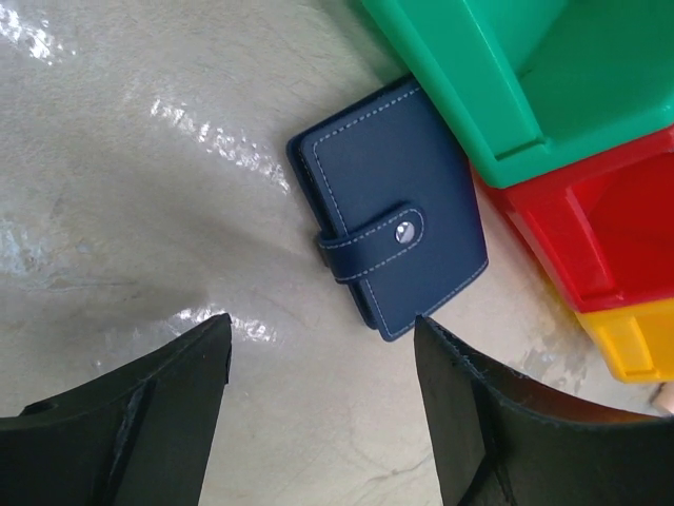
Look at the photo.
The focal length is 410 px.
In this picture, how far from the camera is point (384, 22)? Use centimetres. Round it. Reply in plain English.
Roughly 13 cm.
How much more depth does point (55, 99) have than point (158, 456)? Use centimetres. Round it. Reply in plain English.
by 3 cm
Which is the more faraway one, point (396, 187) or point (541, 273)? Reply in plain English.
Point (541, 273), I'd say.
